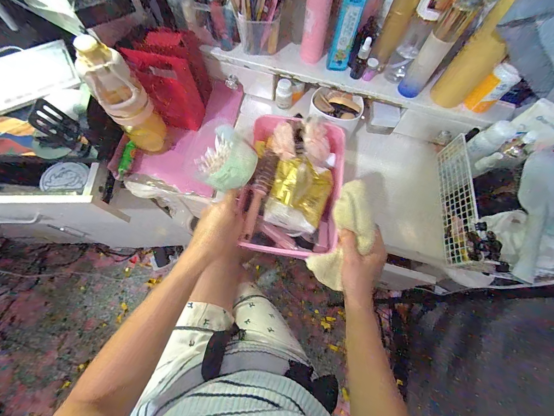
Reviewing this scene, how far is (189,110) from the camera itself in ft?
1.82

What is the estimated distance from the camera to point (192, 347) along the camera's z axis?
0.45m

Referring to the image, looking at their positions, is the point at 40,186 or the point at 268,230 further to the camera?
the point at 40,186

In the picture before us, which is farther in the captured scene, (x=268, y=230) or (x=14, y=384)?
(x=14, y=384)

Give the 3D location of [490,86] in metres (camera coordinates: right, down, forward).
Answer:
(0.377, -0.215, 0.423)

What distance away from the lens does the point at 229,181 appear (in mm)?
414

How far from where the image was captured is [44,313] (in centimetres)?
108.2

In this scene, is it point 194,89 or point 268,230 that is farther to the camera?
point 194,89

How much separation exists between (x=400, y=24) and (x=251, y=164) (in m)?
0.36

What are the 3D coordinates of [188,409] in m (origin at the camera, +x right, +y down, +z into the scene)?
(-0.103, 0.236, 0.280)

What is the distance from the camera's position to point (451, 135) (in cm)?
50.9

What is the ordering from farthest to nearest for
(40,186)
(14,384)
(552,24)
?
(14,384) → (40,186) → (552,24)

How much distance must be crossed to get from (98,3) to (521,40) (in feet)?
2.20

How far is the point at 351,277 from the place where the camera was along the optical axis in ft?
1.19

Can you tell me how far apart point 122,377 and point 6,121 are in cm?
55.1

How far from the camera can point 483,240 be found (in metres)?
0.39

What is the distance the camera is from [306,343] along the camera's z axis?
54.0 cm

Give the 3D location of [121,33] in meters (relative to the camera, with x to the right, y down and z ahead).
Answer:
(-0.284, -0.319, 0.437)

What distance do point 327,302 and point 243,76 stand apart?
0.57 meters

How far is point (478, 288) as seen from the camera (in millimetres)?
481

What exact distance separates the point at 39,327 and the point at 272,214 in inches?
52.89

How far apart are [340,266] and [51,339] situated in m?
1.36

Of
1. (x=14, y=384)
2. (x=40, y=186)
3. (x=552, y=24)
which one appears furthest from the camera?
(x=14, y=384)
